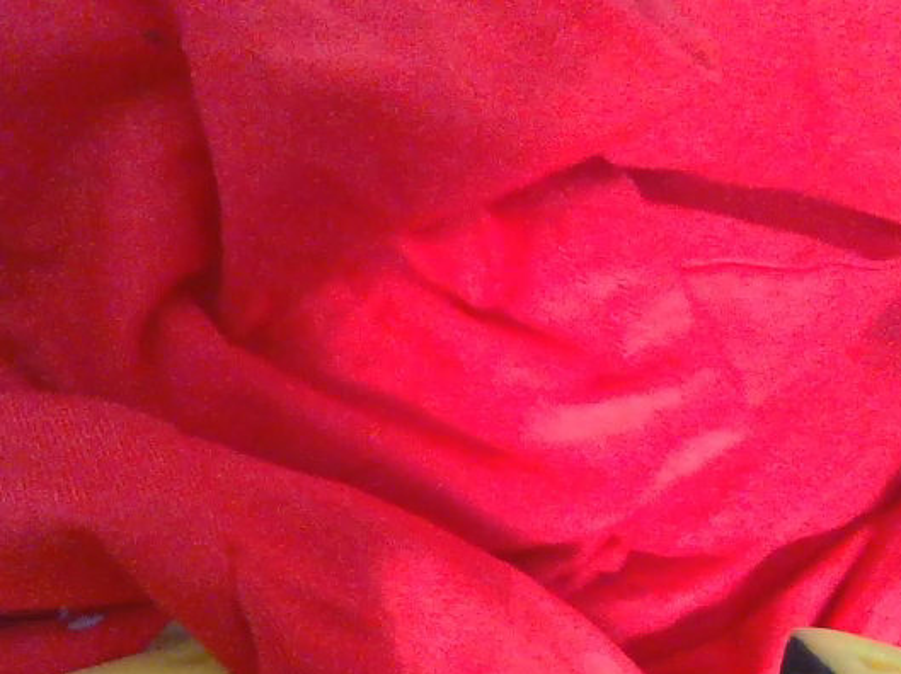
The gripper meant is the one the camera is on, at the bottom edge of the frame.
In the hand cam, gripper up or down to aim squarely at the red cloth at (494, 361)? Reply in plain English. Shift up.
